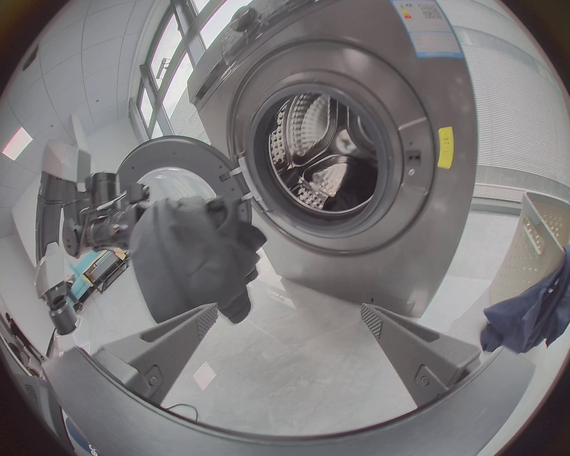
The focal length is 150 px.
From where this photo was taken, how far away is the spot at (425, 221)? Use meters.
0.205 m.
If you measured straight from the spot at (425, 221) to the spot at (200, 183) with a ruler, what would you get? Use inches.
19.7 in.
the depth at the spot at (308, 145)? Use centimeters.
56.0 cm.
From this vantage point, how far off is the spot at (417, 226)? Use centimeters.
21.9 cm.
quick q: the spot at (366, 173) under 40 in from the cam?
Yes.
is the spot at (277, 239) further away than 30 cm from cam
Yes.
